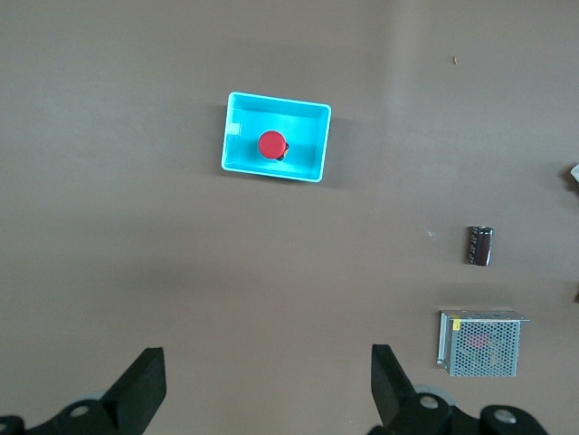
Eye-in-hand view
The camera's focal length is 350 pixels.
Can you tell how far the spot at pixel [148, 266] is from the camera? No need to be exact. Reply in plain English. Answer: Close to 59 cm.
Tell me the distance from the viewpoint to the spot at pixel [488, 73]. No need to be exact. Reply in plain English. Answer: Its depth is about 55 cm.
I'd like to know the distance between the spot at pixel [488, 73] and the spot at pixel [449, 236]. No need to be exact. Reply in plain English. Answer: roughly 26 cm
